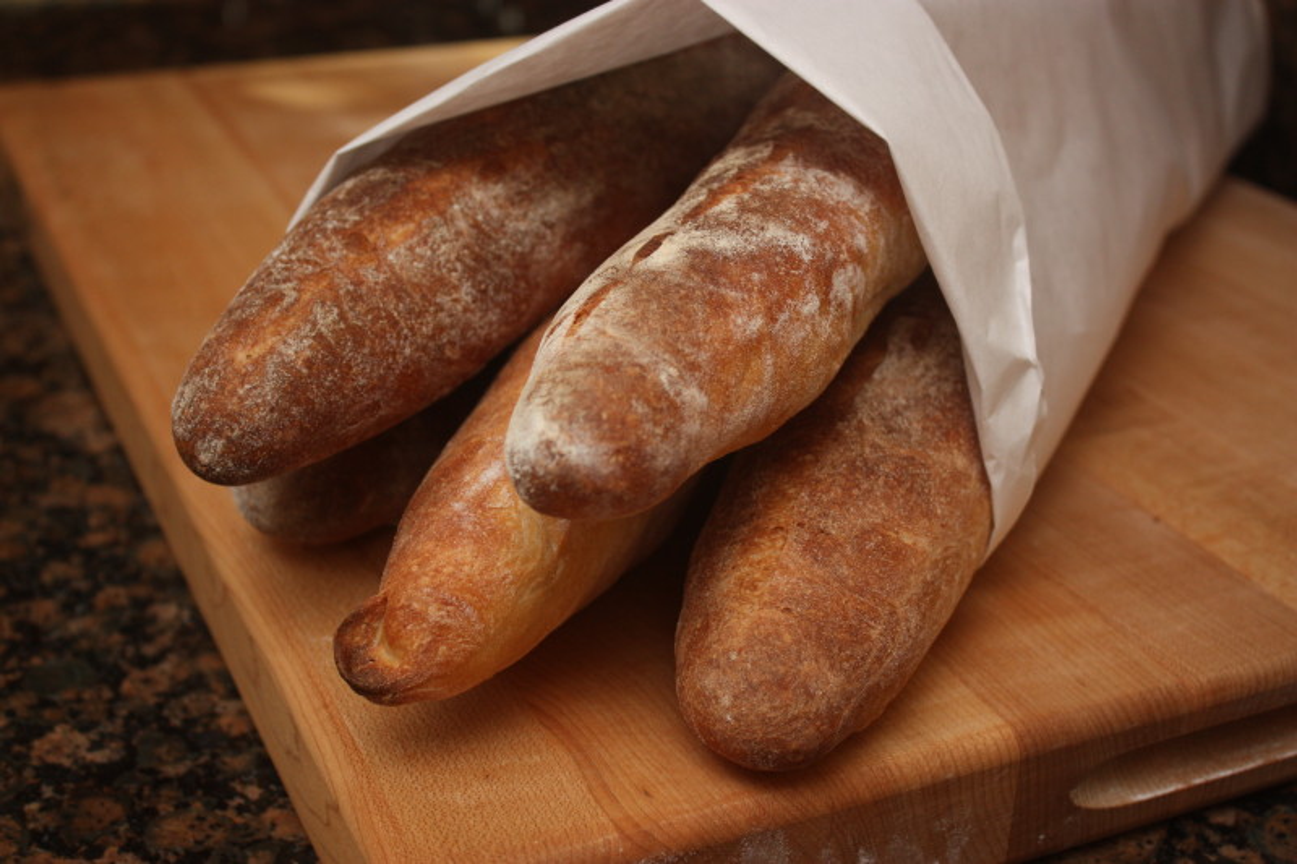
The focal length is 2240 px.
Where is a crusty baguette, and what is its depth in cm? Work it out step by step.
Position in the image: (449, 256)
Endpoints: (177, 446), (751, 47)
Size in the image = √((751 − 177)² + (446 − 47)²) = 699 px
True size ≈ 20.0 cm
Depth = focal length × true size ÷ size in the image = 2240 × 20.0 ÷ 699 = 64.1 cm
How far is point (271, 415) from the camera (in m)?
0.594
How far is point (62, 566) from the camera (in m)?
0.703
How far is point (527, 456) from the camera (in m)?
0.521
